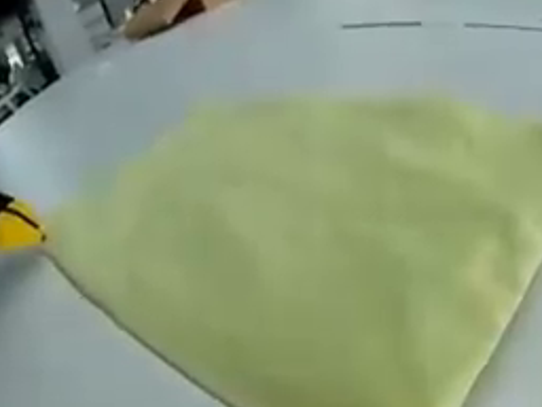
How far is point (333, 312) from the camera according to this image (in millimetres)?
171

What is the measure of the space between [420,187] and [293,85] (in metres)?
0.240

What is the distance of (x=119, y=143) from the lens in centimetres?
49.2

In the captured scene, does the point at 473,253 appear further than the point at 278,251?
No

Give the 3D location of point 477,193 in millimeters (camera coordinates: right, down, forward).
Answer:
(96, -6, 196)

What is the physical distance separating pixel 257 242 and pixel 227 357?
0.215ft

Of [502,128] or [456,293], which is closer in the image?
[456,293]

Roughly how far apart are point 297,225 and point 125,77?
760 mm

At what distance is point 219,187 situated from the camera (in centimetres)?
29.7

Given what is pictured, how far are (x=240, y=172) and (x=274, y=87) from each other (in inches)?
6.41

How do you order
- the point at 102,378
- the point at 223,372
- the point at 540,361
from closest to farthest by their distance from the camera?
the point at 540,361 < the point at 223,372 < the point at 102,378

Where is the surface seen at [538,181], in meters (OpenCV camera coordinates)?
(0.128, -0.014, 0.189)

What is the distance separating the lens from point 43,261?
1.111ft

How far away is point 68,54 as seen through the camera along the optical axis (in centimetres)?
495.1

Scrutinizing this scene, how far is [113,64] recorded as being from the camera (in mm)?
1129

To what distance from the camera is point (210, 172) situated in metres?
0.321

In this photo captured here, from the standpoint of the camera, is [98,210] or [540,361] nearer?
[540,361]

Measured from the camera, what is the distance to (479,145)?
230mm

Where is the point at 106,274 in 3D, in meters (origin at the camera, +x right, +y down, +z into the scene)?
(-0.108, 0.041, 0.275)

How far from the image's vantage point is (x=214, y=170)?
32.1 centimetres

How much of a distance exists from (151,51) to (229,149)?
0.779 metres

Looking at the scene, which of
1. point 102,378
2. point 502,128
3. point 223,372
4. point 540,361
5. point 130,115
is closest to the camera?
point 540,361

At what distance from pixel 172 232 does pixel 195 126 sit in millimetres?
169
